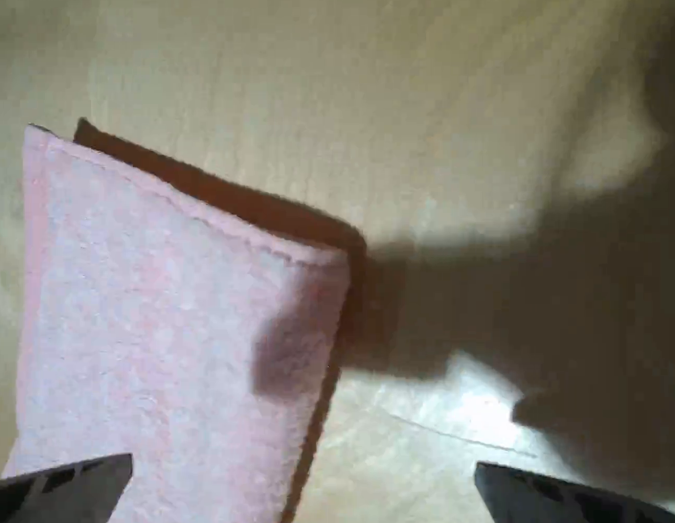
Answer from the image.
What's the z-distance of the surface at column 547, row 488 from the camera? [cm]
8.7 centimeters
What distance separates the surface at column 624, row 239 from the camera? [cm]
12.9 centimeters
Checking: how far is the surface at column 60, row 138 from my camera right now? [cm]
22.3 centimeters
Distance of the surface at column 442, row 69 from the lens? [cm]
15.3 centimeters
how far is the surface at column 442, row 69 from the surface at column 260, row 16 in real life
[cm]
7.4 centimeters
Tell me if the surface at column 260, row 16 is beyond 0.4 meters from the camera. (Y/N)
N
